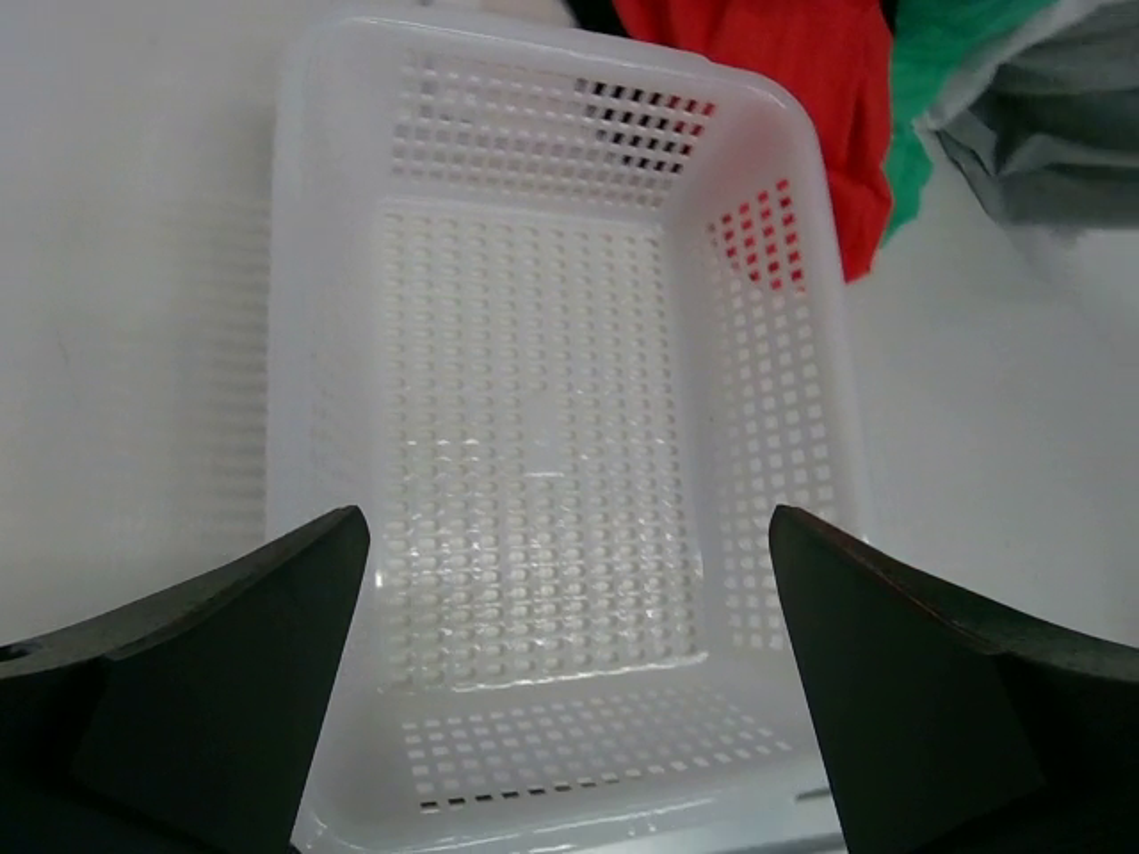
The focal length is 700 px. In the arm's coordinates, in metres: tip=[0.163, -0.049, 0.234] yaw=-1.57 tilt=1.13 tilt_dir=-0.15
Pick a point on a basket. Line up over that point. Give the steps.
Basket: at (552, 445)
Going straight down, the gripper lands at: (443, 562)
Offset right in the picture ≈ 0.058 m
Offset up in the picture ≈ 0.066 m
Picture right, in the arm's axes = (cos(yaw), sin(yaw)) = (cos(-1.57), sin(-1.57)) = (0.001, -1.000)
Picture up, in the arm's axes = (-sin(yaw), cos(yaw)) = (1.000, 0.001)
Move = offset right × picture right + offset up × picture up = 0.058 × (0.001, -1.000) + 0.066 × (1.000, 0.001) = (0.066, -0.058) m
Target = tip + move = (0.163, -0.049) + (0.066, -0.058) = (0.229, -0.107) m
Distance to move = √(0.066² + (-0.058)²) = 0.088 m
Already lined up (within 0.02 m)? 0.088 ≥ 0.02, so no
